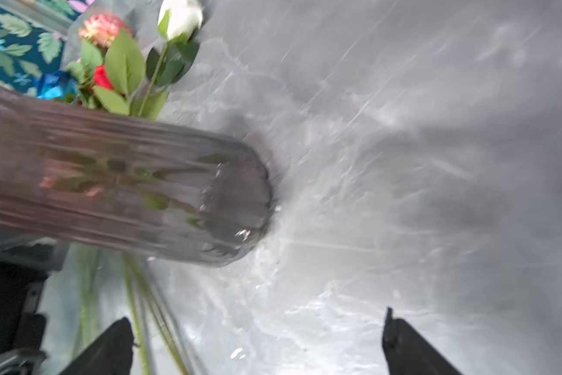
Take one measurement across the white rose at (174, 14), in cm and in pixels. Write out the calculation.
True size ≈ 4.9 cm
Endpoints: (159, 12), (202, 20)
Size in pixels = √((202 − 159)² + (20 − 12)²) = 44 px
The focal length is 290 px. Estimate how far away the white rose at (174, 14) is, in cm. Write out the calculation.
Distance from the camera = focal length × true size ÷ size in pixels = 290 × 4.9 ÷ 44 = 32.3 cm
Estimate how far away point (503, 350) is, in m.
0.140
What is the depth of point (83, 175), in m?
0.152
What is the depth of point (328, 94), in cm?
23.0
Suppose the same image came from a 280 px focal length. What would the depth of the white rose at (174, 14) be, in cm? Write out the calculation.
Distance from the camera = focal length × true size ÷ size in pixels = 280 × 4.9 ÷ 44 = 31.2 cm
